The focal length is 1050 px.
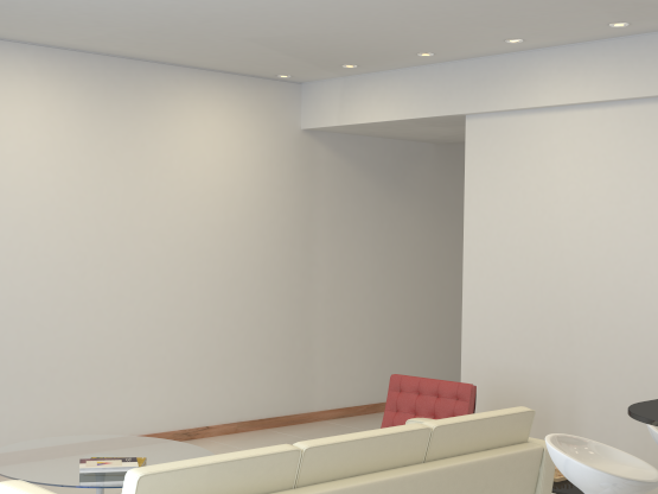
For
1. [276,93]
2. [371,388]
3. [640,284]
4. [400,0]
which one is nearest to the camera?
[400,0]

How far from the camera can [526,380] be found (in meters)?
7.99

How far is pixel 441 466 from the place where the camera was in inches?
188

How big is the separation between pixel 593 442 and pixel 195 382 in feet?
17.6

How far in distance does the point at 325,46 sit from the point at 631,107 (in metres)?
2.28

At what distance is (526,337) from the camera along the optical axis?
7993 mm

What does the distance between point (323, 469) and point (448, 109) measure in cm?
468

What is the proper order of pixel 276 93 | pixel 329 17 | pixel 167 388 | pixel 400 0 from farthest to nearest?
pixel 276 93 > pixel 167 388 > pixel 329 17 > pixel 400 0

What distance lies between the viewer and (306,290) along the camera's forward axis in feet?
32.5

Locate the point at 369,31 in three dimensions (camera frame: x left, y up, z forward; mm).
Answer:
(-280, 1494, 7284)

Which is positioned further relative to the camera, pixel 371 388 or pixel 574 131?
pixel 371 388

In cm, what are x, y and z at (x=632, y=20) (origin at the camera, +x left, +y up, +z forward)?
(-196, 146, 676)

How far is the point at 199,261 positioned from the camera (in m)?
9.07

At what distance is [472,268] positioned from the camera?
8389mm

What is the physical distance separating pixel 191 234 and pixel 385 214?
2.38 m

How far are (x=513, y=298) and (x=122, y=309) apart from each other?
124 inches

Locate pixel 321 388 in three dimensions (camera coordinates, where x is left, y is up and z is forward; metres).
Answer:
(0.07, -1.36, 10.06)

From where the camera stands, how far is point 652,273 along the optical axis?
721cm

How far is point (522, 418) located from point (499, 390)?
117 inches

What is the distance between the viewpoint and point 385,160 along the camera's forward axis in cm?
1059

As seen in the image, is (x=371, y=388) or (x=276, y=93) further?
(x=371, y=388)

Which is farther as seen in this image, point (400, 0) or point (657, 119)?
point (657, 119)

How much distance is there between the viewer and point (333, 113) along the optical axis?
31.1ft
